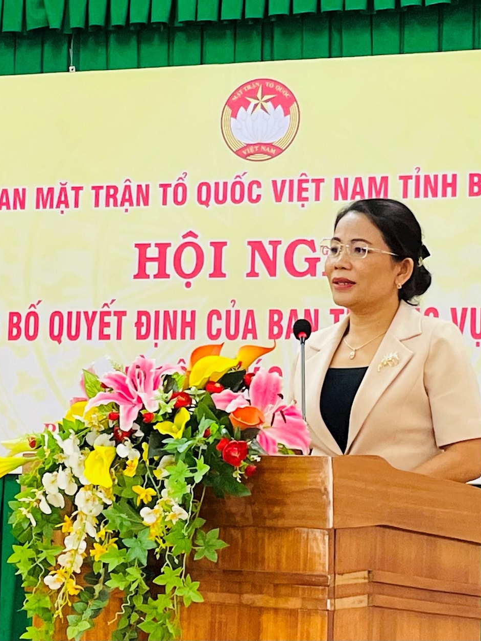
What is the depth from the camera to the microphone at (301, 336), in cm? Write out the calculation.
Edges: (302, 318), (302, 418)
Physical size parallel to the image plane ≈ 24.9 cm
Size in pixels = 418 − 318 = 100 px
Focal length ≈ 2370 px
Depth = focal length × physical size / size in pixels = 2370 × 24.9 / 100 = 590.1 cm
